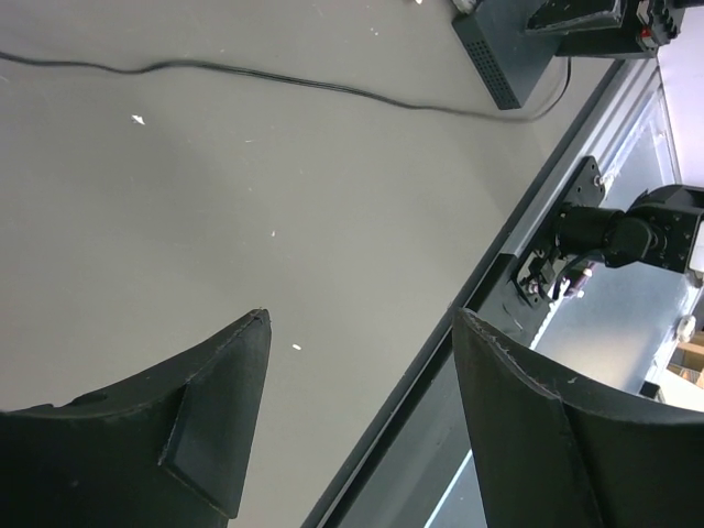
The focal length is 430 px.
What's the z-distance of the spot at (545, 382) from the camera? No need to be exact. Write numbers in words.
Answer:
three inches
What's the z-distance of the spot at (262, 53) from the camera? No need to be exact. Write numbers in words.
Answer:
eleven inches
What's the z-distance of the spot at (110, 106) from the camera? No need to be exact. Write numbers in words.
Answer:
nine inches
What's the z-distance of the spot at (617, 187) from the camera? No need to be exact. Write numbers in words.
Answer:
twenty-three inches
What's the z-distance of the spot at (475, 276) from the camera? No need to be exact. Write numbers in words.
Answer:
seventeen inches
